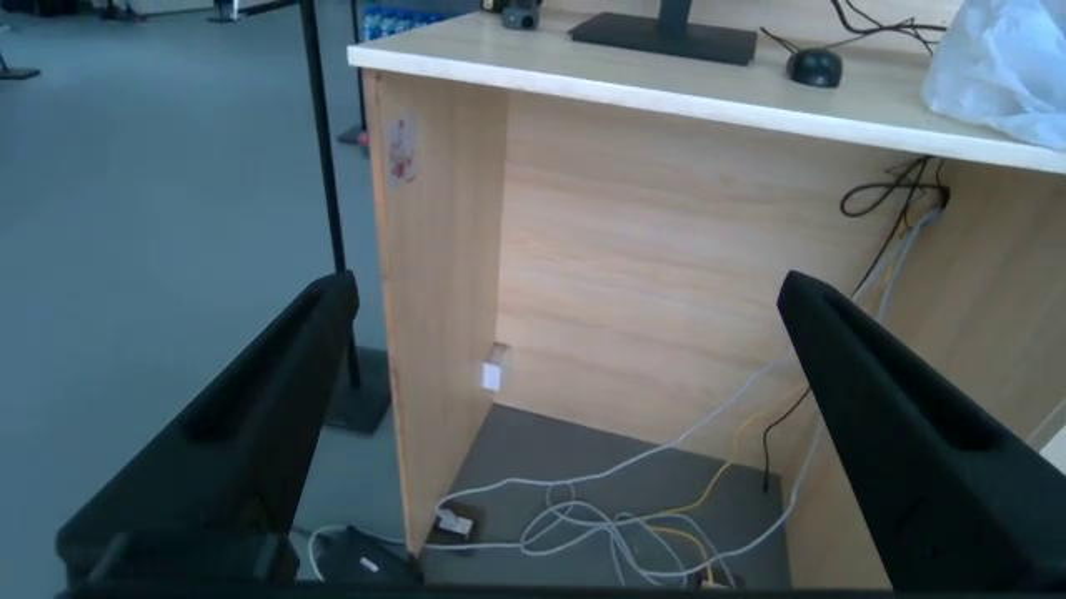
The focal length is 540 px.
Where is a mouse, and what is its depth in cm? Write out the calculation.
Pixel: (816, 64)
Opposite edges: (787, 68), (841, 68)
Apparent span = 841 - 787 = 54 px
Physical span ≈ 5.3 cm
Depth = focal length * physical span / apparent span = 540 * 5.3 / 54 = 53.0 cm
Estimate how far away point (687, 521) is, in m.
1.199
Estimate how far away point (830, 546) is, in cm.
99.0
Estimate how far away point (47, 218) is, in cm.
219.5
